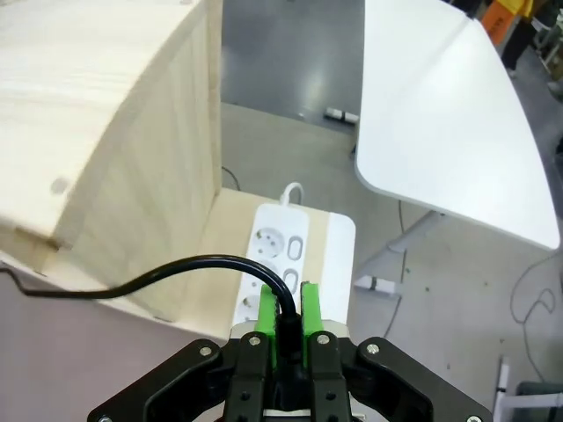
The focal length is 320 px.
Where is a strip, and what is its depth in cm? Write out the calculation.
Position in the image: (335, 264)
Edges: (323, 266), (352, 269)
Span in pixels = √((352 − 323)² + (269 − 266)²) = 29 px
True span ≈ 4.0 cm
Distance from the camera = focal length × true span ÷ span in pixels = 320 × 4.0 ÷ 29 = 44.1 cm
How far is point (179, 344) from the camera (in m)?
0.391
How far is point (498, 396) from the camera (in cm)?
121.2
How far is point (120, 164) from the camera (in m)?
0.144
